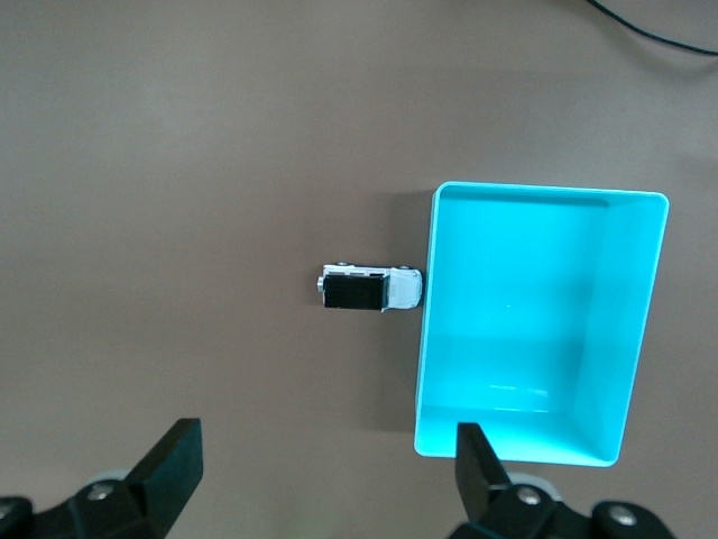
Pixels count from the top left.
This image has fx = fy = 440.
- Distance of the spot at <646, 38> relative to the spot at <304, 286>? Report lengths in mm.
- Approximately 509 mm.
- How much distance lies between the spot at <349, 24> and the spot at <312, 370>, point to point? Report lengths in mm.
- ~443 mm
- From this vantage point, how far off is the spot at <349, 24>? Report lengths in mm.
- I'd say 510 mm.
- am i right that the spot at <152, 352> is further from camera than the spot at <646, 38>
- Yes.
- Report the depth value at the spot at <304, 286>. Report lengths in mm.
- Looks like 579 mm.
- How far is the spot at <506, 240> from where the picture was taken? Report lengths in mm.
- Roughly 558 mm.
